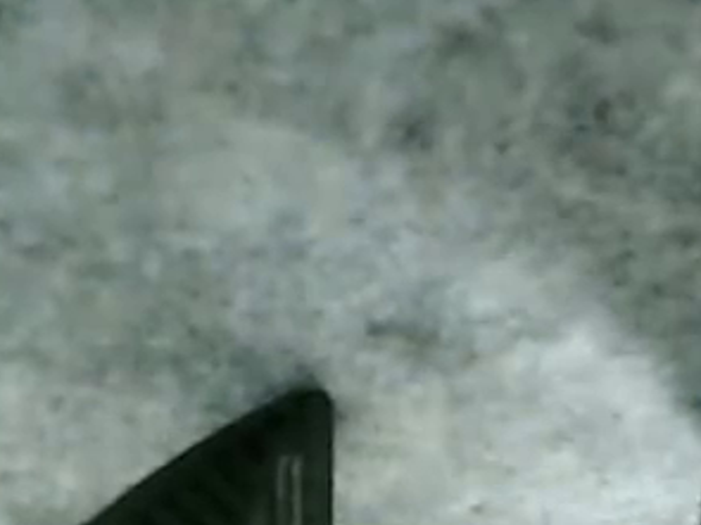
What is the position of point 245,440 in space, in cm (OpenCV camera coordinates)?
(-1.1, 1.8, 11.0)

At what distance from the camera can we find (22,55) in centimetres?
8.3

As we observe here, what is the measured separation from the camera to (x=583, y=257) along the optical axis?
0.333 feet

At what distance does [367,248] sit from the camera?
3.91 inches

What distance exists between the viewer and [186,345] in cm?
10.8

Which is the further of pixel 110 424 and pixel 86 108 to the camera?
pixel 110 424

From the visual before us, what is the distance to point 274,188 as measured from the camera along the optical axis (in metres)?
0.093

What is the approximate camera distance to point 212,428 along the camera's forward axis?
0.387ft

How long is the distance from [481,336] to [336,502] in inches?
1.32

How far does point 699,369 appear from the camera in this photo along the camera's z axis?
115 millimetres

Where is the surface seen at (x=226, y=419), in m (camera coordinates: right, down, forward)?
(-0.013, 0.017, 0.116)

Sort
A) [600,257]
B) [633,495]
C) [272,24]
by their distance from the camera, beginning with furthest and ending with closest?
[633,495]
[600,257]
[272,24]

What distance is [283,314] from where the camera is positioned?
10.5 centimetres

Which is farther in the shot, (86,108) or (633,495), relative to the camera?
(633,495)

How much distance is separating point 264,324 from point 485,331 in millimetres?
22

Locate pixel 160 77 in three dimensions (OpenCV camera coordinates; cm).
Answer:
(-1.5, -1.5, 8.5)

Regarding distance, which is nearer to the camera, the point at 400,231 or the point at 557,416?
the point at 400,231

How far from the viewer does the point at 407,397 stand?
116 mm

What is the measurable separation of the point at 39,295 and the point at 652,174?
0.057 meters

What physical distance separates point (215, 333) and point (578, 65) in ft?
0.146

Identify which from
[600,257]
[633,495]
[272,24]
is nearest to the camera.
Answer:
[272,24]
